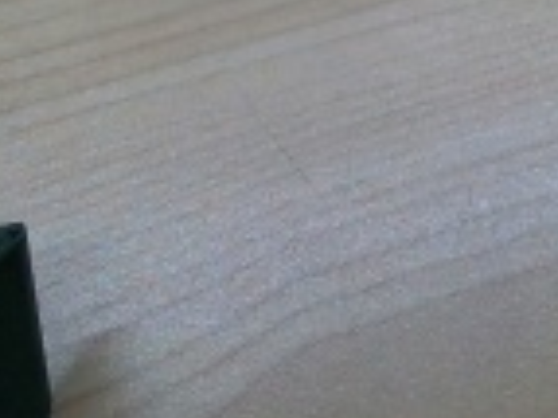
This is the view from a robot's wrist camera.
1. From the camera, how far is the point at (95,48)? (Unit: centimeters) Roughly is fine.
The point at (95,48) sits about 12 cm away.
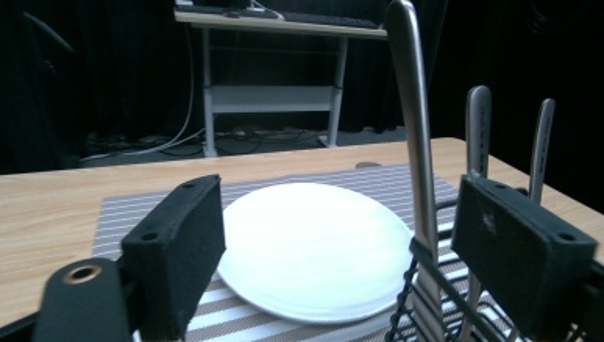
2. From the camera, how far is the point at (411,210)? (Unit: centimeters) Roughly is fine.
The point at (411,210) sits about 42 cm away.
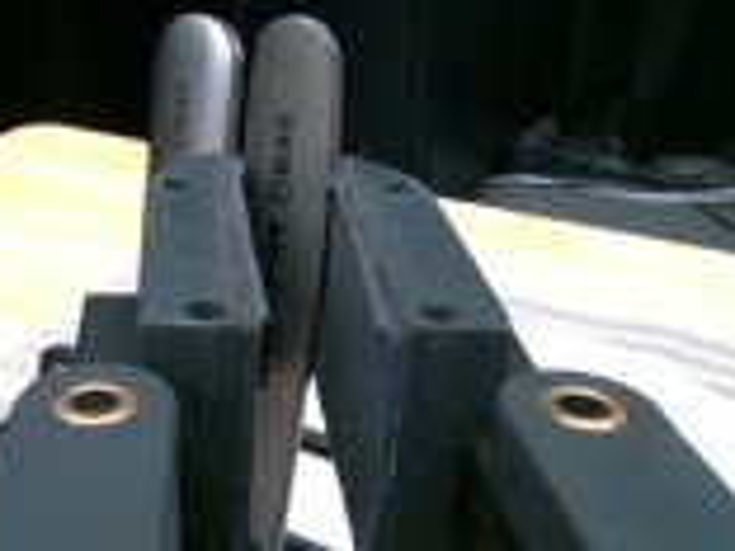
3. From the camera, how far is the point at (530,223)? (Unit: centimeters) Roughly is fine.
The point at (530,223) sits about 52 cm away.
